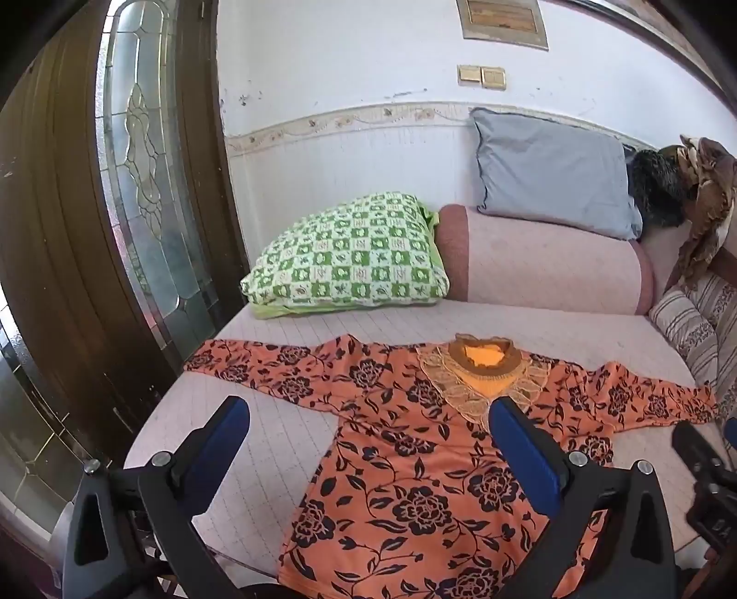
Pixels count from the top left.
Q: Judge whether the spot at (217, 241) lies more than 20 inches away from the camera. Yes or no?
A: Yes
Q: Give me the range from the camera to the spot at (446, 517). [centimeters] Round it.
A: The camera is 27 centimeters from the spot at (446, 517).
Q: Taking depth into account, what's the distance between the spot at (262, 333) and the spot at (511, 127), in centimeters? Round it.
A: Roughly 95 centimeters.
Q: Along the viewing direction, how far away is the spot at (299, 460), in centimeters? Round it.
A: Looks like 37 centimeters.
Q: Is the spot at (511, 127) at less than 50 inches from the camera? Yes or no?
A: Yes
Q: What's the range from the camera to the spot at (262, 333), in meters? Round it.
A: Approximately 0.66 meters.
